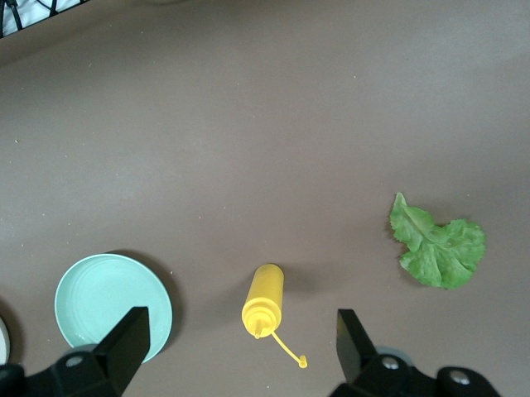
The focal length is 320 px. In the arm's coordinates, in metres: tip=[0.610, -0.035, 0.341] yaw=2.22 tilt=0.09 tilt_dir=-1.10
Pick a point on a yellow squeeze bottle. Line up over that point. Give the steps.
Yellow squeeze bottle: at (262, 309)
Spot straight below the gripper: (277, 216)
Offset right in the image ≈ -0.012 m
Offset up in the image ≈ -0.088 m
Image right, in the arm's axes = (cos(yaw), sin(yaw)) = (cos(2.22), sin(2.22)) = (-0.605, 0.797)
Image up, in the arm's axes = (-sin(yaw), cos(yaw)) = (-0.797, -0.605)
Move = offset right × image right + offset up × image up = -0.012 × (-0.605, 0.797) + (-0.088) × (-0.797, -0.605) = (0.077, 0.044) m
Goal = tip + move = (0.610, -0.035) + (0.077, 0.044) = (0.687, 0.009) m
Length of the move = √(0.077² + 0.044²) = 0.089 m
Lined up already (within 0.02 m)? 0.089 ≥ 0.02, so no
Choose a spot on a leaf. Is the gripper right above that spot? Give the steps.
Leaf: at (444, 255)
Spot straight below the gripper: (277, 216)
Offset right in the image ≈ 0.254 m
Offset up in the image ≈ -0.059 m
Image right, in the arm's axes = (cos(yaw), sin(yaw)) = (cos(2.22), sin(2.22)) = (-0.605, 0.797)
Image up, in the arm's axes = (-sin(yaw), cos(yaw)) = (-0.797, -0.605)
Move = offset right × image right + offset up × image up = 0.254 × (-0.605, 0.797) + (-0.059) × (-0.797, -0.605) = (-0.107, 0.238) m
Goal = tip + move = (0.610, -0.035) + (-0.107, 0.238) = (0.503, 0.203) m
Length of the move = √((-0.107)² + 0.238²) = 0.261 m
Lined up (within 0.02 m)? 0.261 ≥ 0.02, so no
